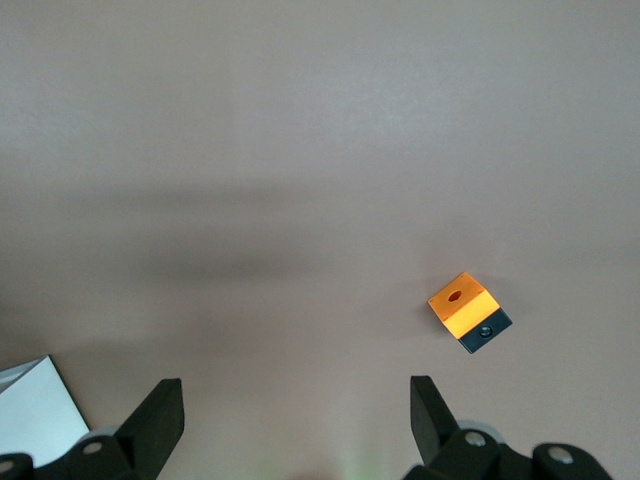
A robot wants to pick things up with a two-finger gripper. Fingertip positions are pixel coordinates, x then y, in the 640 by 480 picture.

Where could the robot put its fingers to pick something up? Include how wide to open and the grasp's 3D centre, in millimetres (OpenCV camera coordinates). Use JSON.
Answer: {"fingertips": [[444, 333], [496, 293]], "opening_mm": 90, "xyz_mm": [205, 100, 537]}

